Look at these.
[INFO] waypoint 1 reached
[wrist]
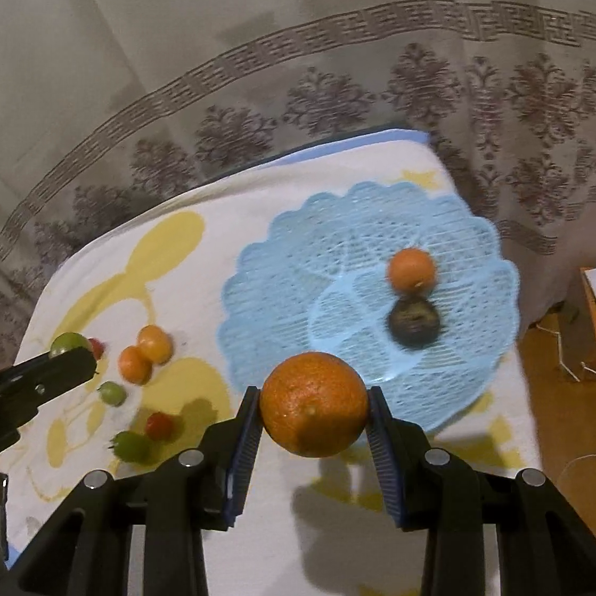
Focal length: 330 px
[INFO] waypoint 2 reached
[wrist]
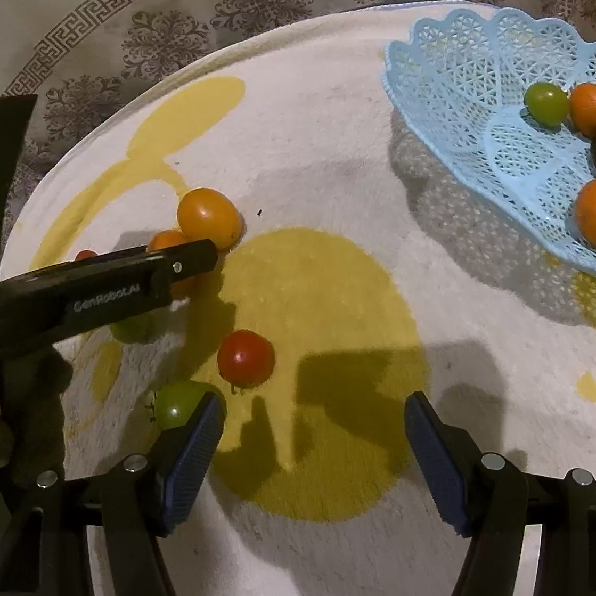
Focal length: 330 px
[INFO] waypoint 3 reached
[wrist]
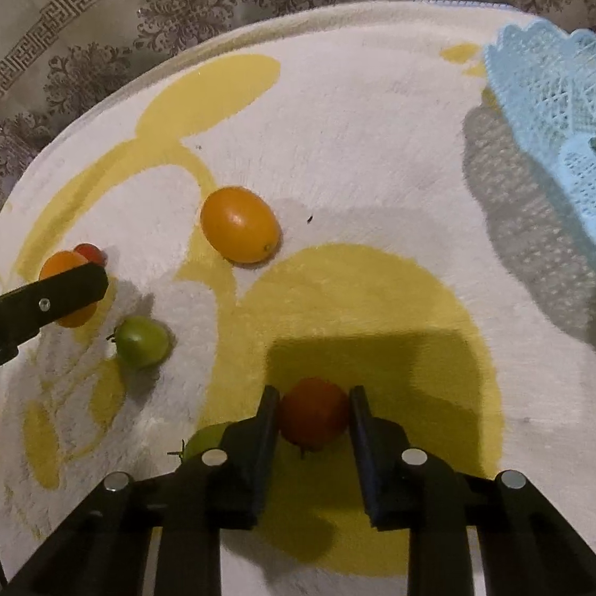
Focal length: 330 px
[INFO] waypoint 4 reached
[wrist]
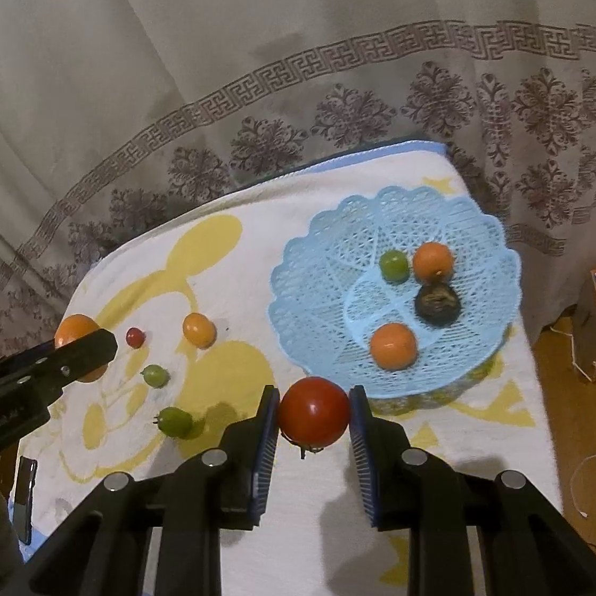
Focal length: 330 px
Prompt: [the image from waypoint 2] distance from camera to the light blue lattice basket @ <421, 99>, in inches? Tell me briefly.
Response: Looks like 5.5 inches.

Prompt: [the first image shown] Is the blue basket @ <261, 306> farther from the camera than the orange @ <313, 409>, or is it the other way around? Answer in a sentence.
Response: It would be the blue basket.

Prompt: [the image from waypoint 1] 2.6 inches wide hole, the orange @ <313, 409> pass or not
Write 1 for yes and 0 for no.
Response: 1

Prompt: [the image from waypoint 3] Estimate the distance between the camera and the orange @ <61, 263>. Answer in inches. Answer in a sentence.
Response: It's roughly 4.9 inches from the lens.

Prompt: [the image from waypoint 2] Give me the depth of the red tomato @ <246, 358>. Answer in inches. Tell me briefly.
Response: 5.9 inches or so.

